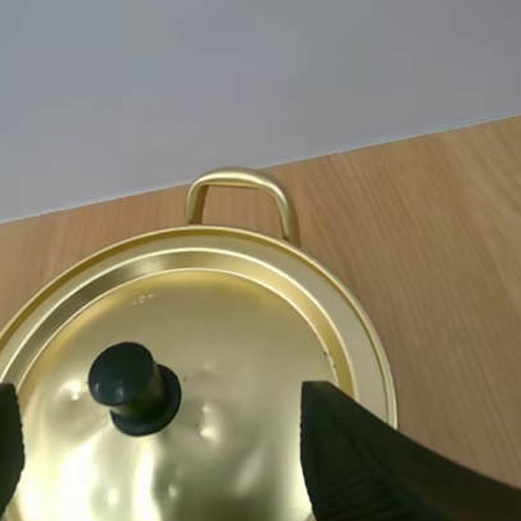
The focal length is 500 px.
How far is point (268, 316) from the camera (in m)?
0.200
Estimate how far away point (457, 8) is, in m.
0.268
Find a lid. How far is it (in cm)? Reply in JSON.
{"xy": [141, 455], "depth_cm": 16.9}
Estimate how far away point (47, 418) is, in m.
0.194
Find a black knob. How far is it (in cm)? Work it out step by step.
Location: (141, 391)
Opposite edges: (100, 354), (168, 423)
Size in pixels = sqrt((168 - 100)^2 + (423 - 354)^2) = 97 px
True size: about 3.3 cm
Depth = focal length * true size / size in pixels = 500 * 3.3 / 97 = 17.0 cm
